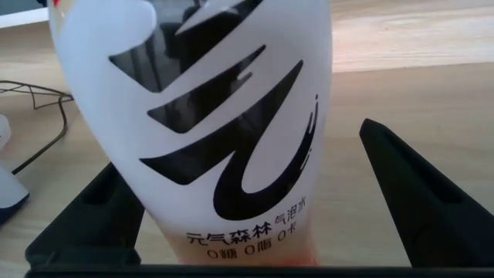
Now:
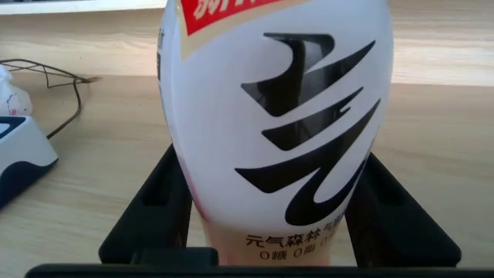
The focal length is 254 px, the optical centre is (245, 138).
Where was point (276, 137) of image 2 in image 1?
moved
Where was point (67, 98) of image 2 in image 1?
[52, 119]
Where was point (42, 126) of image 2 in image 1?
[18, 154]
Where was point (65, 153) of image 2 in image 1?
[39, 185]
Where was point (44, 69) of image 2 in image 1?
[30, 89]
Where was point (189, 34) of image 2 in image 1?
moved
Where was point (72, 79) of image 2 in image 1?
[58, 98]
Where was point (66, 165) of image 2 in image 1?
[39, 201]
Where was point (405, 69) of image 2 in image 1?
[438, 46]
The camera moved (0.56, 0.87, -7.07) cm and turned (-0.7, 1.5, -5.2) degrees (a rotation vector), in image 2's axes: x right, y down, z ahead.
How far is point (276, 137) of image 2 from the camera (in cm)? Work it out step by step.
Match in image 1: it moved, so can't triangulate
Estimated depth ≈ 6.3 cm
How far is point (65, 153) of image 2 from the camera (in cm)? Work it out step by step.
Match in image 1: (39, 185)
Lens distortion: small
Without the rotation = (39, 185) rotated by (0.7, -1.5, 5.2) degrees = (25, 163)
Parallax in x = 25 − 65 = -40 px
Pixels from centre = 25 − 245 = -220 px
Depth = (focal length × move right − pixels from centre × move ahead) / parallax = (254 × 0.56 − (-220) × (-7.07)) / (-40) = (142.24 − 1555.4) / (-40) = -1413.16 / (-40) = 35.3 cm
